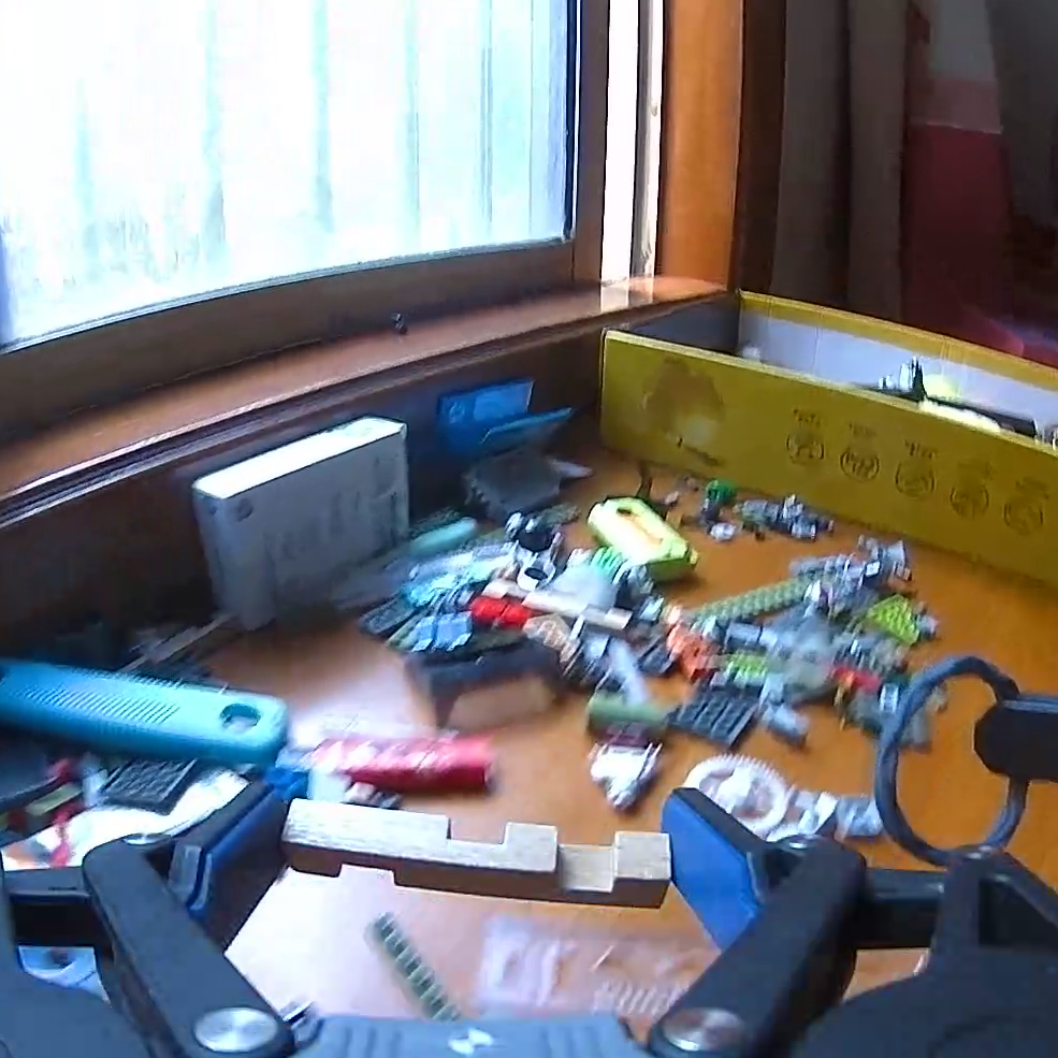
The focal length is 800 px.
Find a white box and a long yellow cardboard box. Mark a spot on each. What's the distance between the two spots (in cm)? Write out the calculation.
White box: pixel (304, 519), depth ≈ 40.0 cm
Long yellow cardboard box: pixel (927, 460), depth ≈ 46.1 cm
Gap in the image plane ≈ 38.9 cm
Depth gap = 46.1 - 40.0 = 6.1 cm
Distance = √(gap in the image plane² + depth gap²) = √(38.9² + 6.1²) = 39.4 cm
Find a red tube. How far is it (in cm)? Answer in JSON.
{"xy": [406, 763], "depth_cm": 30.2}
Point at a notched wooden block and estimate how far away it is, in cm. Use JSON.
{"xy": [476, 857], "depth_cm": 13.8}
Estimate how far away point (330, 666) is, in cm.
37.3
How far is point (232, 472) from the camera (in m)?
0.38
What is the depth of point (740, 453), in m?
0.55
